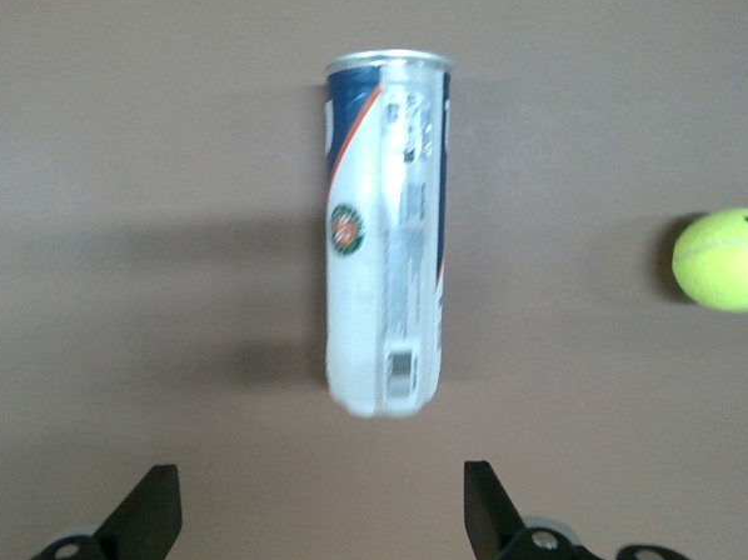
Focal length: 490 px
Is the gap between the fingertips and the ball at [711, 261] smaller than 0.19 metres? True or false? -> false
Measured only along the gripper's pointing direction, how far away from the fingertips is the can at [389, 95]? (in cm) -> around 11.0 centimetres
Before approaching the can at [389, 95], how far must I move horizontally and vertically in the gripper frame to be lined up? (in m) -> right: 0.031 metres, then up: 0.153 metres
